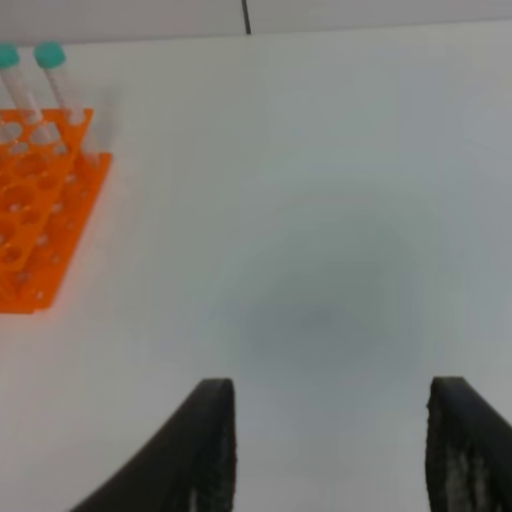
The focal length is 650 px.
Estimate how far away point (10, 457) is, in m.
0.397
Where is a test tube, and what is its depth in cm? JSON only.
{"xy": [3, 56], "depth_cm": 47.0}
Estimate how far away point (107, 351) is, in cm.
44.2
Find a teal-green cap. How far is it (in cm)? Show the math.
Location: (48, 52)
Endpoints: (45, 43), (53, 67)
Apparent span = sqrt((53 - 45)**2 + (67 - 43)**2) = 25 px
Physical span ~ 1.8 cm
Distance from the camera = focal length * physical span / apparent span = 650 * 1.8 / 25 = 46.8 cm
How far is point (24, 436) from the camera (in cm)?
40.6
